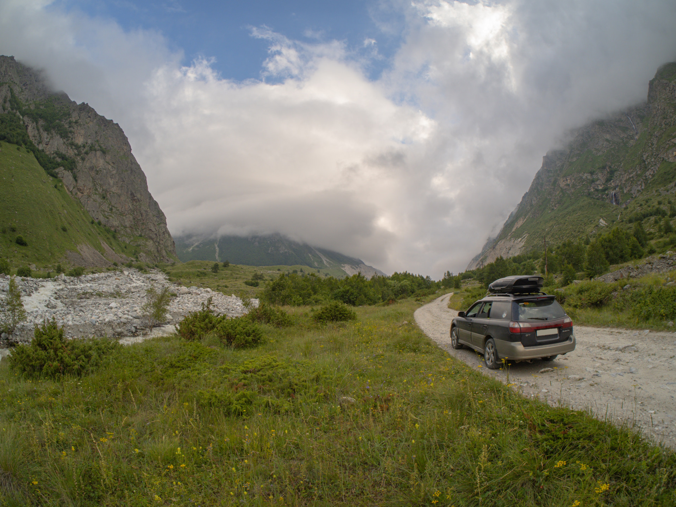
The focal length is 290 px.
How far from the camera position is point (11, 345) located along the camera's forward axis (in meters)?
15.1

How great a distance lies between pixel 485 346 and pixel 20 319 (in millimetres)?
22834

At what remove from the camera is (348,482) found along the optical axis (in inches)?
140

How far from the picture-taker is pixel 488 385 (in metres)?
5.84

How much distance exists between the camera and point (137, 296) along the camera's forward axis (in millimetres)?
33281

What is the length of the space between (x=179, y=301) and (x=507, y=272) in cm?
7442

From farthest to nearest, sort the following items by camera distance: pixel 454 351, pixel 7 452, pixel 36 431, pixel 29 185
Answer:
1. pixel 29 185
2. pixel 454 351
3. pixel 36 431
4. pixel 7 452

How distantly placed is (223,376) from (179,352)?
113 inches

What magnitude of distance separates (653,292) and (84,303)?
38772mm

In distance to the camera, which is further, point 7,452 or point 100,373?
point 100,373

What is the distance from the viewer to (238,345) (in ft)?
37.8

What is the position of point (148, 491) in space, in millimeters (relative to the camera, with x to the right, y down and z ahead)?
(-2243, 2809, 3424)

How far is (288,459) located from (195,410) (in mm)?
2242

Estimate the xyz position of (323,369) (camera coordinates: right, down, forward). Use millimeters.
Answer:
(-372, 2965, 7387)

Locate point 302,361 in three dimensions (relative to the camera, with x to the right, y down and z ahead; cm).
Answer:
(-102, 309, 832)

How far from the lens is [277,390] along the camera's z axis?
6449mm

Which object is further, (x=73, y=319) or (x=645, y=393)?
(x=73, y=319)

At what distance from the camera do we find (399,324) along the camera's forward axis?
1952cm

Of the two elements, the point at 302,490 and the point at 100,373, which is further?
the point at 100,373

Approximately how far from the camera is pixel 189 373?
24.1 ft

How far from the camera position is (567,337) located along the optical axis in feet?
26.3

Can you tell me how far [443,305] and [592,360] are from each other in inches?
1361

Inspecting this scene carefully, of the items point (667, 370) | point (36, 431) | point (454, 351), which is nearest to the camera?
point (36, 431)
